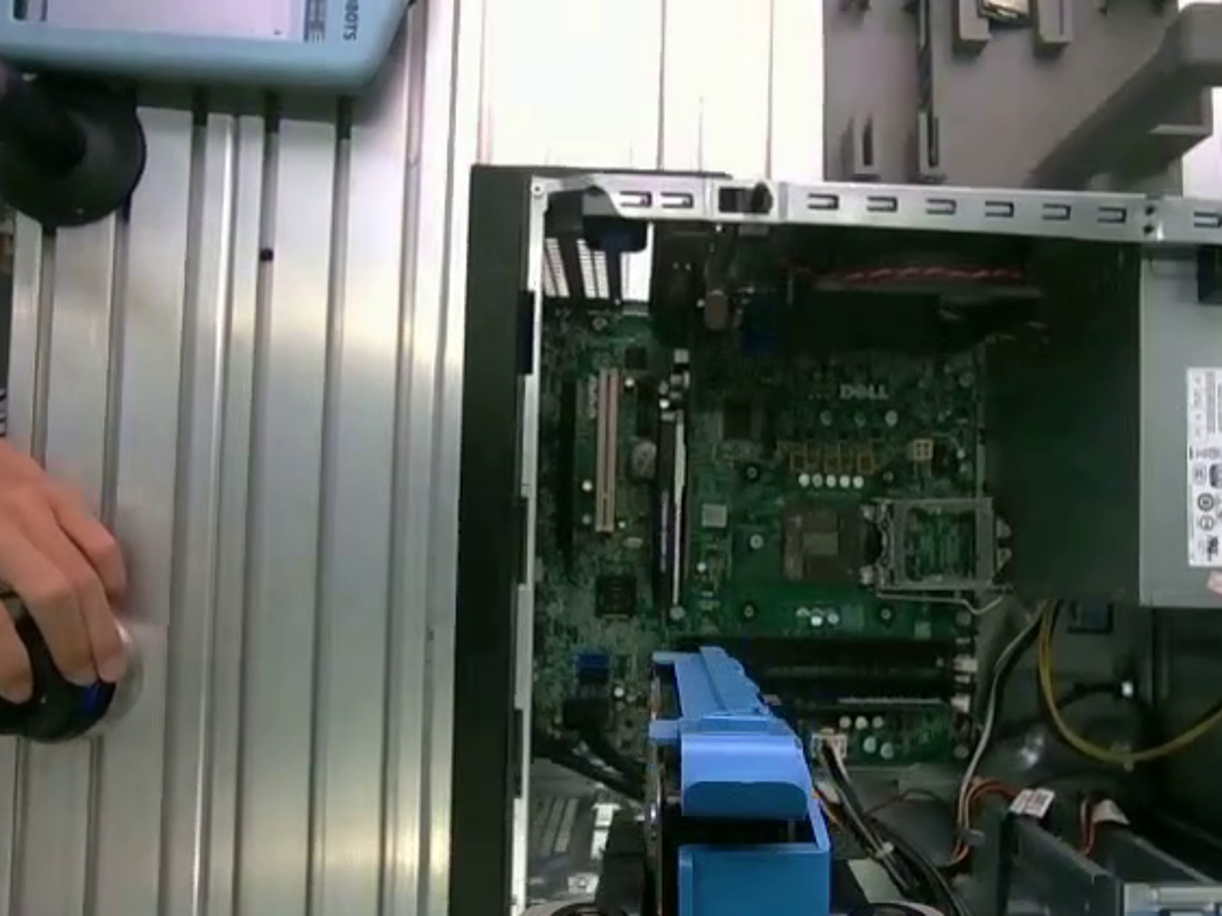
Query: Does the square chip at (819, 532) measure less than 9.5 cm from side to side? (Y/N)
Result: Y
Query: For this image, determine the depth of the blue bracket at (752, 899). Use a full sentence.
Result: The camera is separated from the blue bracket at (752, 899) by 12.0 cm.
